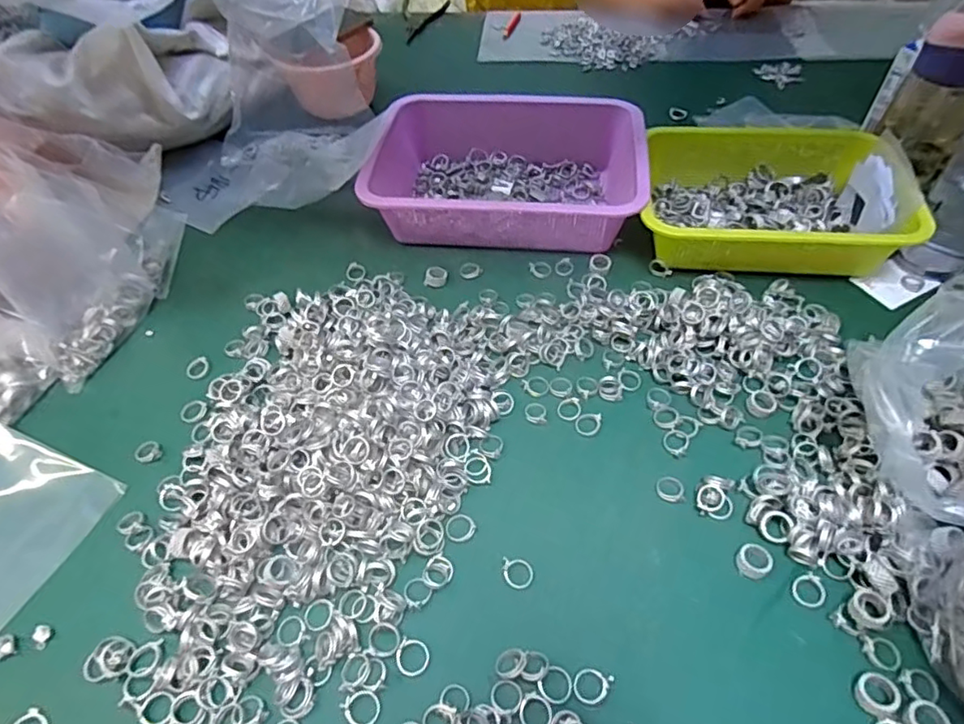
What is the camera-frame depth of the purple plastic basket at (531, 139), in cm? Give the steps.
Edges: (355, 178), (650, 193)
True size across the line of sight ≈ 34.7 cm
Apparent size = √((650 - 355)² + (193 - 178)²) = 295 px
Focal length ≈ 590 px
Depth = focal length × true size / apparent size = 590 × 34.7 / 295 = 69.4 cm
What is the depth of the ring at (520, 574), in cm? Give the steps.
Edges: (501, 574), (534, 574)
True size across the line of sight ≈ 2.4 cm
Apparent size = 534 - 501 = 33 px
Depth = focal length × true size / apparent size = 590 × 2.4 / 33 = 42.9 cm
